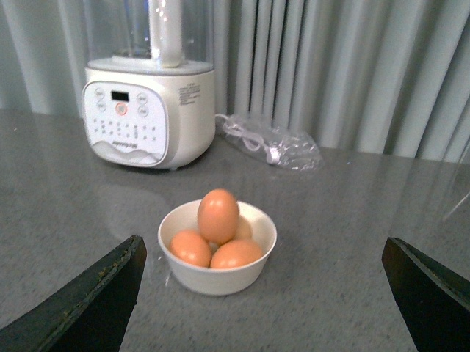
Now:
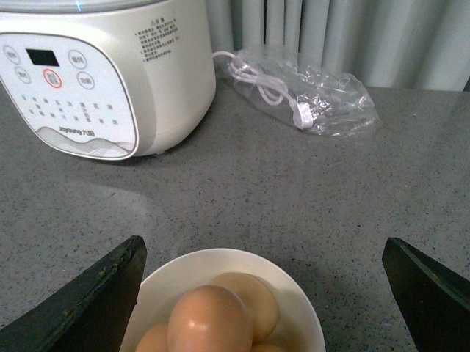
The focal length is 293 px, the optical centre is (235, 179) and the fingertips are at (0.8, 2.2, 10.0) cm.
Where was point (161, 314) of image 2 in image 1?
[182, 229]
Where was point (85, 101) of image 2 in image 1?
[138, 124]
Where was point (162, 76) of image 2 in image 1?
[187, 116]
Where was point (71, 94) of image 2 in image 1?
[130, 119]
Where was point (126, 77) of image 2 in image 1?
[168, 111]
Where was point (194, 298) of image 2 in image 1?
[214, 192]
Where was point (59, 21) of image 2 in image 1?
[138, 77]
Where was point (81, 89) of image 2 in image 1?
[138, 116]
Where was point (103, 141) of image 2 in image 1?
[141, 152]
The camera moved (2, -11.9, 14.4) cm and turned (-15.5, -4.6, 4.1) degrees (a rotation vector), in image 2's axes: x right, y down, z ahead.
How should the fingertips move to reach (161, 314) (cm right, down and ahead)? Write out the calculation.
Match in image 1: (182, 229)
Lens distortion: small
With the camera's turn undone = (182, 229) rotated by (15.5, 4.6, -4.1) degrees = (207, 152)
Parallax in y = 152 − 314 = -162 px
Pixels from centre = 152 − 179 = -27 px
Depth = (focal length × move down − pixels from centre × move ahead) ÷ parallax = (293 × (-11.9) − (-27) × 14.4) ÷ (-162) = (-3486.7 − (-388.8)) ÷ (-162) = -3097.9 ÷ (-162) = 19.1 cm
Right of the camera = (x − centre x) × depth ÷ focal length = (161 − 235) × 19.1 ÷ 293 = -4.8 cm
Down from the camera = (y − centre y) × depth ÷ focal length = (314 − 179) × 19.1 ÷ 293 = 8.8 cm
Offset = (right, down, depth) − fingertips = (-4.8, 8.8, 19.1) − (0.8, 2.2, 10.0) = (-5.6, 6.6, 9.1) cm
Is that point where the fingertips would close? no
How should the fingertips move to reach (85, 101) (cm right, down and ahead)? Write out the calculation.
Match in image 1: (138, 124)
Lens distortion: small
With the camera's turn undone = (138, 124) rotated by (15.5, 4.6, -4.1) degrees = (149, 45)
Parallax in x = 149 − 85 = 64 px
Pixels from centre = 149 − 235 = -86 px
Depth = (focal length × move right − pixels from centre × move ahead) ÷ parallax = (293 × 2 − (-86) × 14.4) ÷ 64 = (586 − (-1238.4)) ÷ 64 = 1824.4 ÷ 64 = 28.5 cm
Right of the camera ≈ -14.7 cm
Down from the camera ≈ -7.7 cm
Offset = (right, down, depth) − fingertips = (-14.7, -7.7, 28.5) − (0.8, 2.2, 10.0) = (-15.5, -9.9, 18.5) cm
Is that point where the fingertips would close? no
